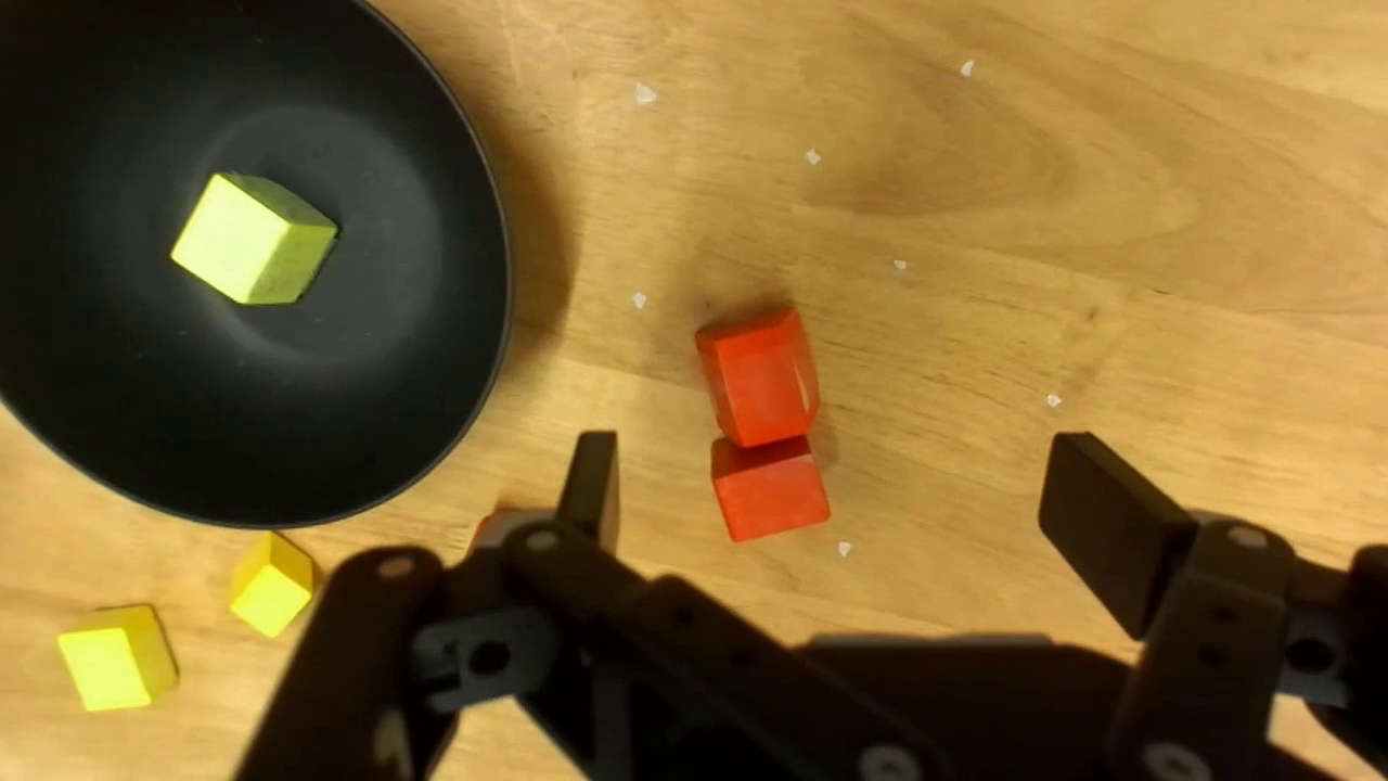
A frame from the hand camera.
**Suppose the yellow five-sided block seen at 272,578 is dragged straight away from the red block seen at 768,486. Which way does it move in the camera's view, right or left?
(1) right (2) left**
2

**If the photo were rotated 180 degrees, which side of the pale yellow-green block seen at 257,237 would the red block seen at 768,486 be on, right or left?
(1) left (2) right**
1

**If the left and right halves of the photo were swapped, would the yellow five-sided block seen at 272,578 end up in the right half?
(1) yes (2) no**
1

